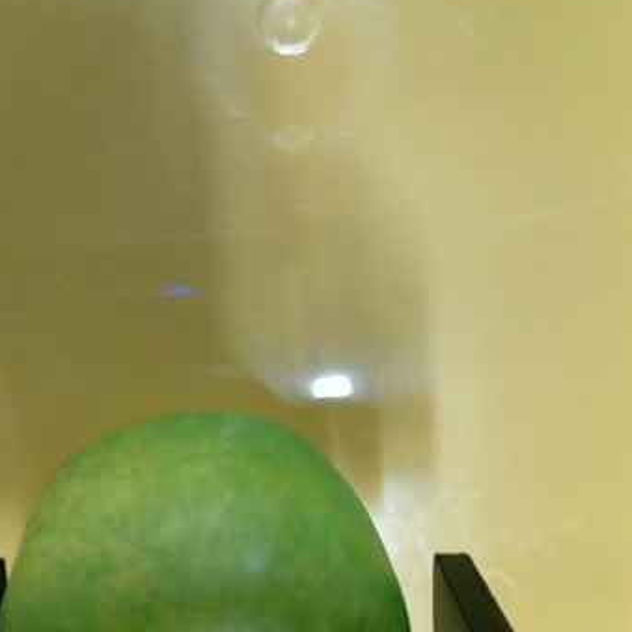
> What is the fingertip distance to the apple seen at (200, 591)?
2.1 in
